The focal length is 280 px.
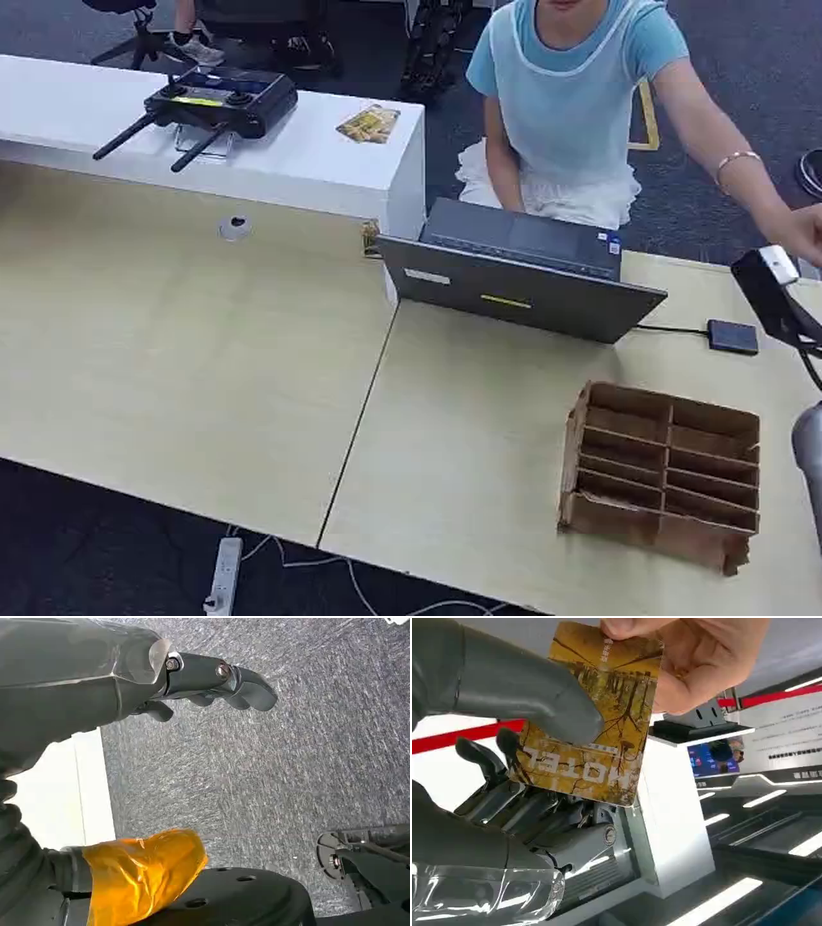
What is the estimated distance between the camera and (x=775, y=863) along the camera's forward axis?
3550mm

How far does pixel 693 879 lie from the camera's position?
359.6 centimetres

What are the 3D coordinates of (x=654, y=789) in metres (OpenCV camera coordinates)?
(0.449, 0.205, 3.394)

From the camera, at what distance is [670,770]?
11.575 ft

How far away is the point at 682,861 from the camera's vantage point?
3.53m

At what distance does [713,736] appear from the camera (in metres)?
1.19

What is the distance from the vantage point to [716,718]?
1.26 metres

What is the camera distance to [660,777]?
3.45 metres

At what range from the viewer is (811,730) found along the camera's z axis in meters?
5.58

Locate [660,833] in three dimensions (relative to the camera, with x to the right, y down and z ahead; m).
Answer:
(0.519, 0.745, 3.390)

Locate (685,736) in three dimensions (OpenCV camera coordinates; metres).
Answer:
(0.271, -0.140, 1.147)

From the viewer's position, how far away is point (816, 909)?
8.420 feet

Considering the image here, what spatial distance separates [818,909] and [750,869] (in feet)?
4.04
